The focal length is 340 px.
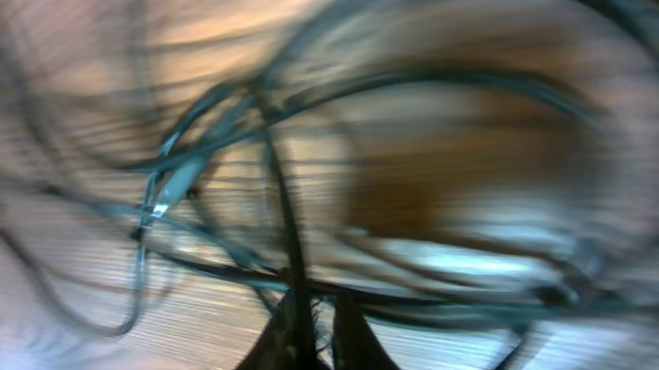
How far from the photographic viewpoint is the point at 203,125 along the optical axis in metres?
0.118

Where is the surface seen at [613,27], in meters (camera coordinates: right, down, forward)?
(0.059, -0.032, 0.068)

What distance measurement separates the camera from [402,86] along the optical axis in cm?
8.8

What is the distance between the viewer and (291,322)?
7.0 cm

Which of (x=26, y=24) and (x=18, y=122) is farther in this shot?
(x=18, y=122)

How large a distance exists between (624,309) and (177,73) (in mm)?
150

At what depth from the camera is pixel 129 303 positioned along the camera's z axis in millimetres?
187

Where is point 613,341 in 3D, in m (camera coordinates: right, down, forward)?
(0.080, 0.044, 0.092)

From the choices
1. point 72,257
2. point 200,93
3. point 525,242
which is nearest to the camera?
point 525,242

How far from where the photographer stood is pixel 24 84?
0.484ft

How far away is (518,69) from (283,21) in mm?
62

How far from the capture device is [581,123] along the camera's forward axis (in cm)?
7.6

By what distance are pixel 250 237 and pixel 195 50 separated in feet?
0.228

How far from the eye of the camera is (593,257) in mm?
86

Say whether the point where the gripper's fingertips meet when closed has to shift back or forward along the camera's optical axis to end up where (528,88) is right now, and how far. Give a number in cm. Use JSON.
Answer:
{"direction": "back", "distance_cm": 1.8}

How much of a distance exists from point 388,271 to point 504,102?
0.206 feet

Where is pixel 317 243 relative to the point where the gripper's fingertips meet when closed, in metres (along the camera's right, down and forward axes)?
(-0.003, -0.014, 0.024)

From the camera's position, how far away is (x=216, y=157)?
121mm

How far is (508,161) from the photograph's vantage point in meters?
0.085

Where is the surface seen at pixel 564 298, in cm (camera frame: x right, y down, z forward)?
(6.7, 3.2, 9.3)

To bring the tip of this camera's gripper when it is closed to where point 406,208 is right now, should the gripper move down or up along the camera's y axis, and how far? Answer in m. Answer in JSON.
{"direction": "up", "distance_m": 0.027}

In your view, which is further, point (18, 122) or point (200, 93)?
point (18, 122)

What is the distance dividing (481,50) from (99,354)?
0.291 m

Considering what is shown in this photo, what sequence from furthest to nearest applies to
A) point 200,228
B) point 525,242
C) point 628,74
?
point 200,228
point 525,242
point 628,74

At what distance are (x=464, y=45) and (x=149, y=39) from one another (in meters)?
0.100

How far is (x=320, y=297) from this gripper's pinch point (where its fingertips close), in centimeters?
3.5
